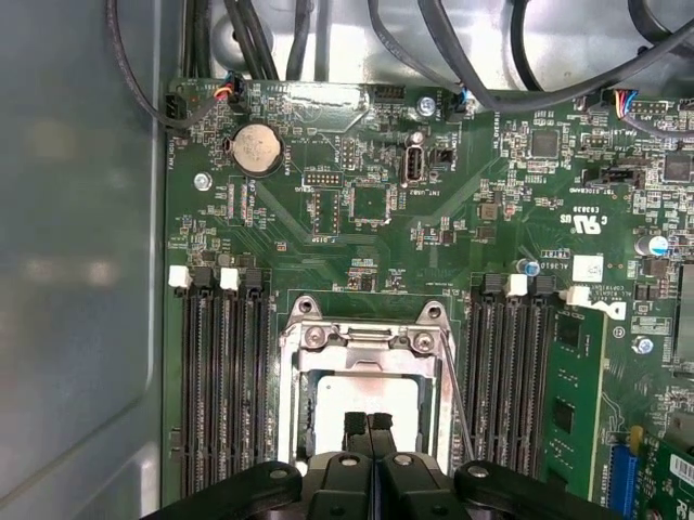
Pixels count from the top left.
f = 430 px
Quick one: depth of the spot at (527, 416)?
18.6 centimetres

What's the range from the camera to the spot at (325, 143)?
18.4 centimetres

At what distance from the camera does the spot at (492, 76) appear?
19.4 centimetres

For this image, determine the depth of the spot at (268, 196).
18.5 centimetres

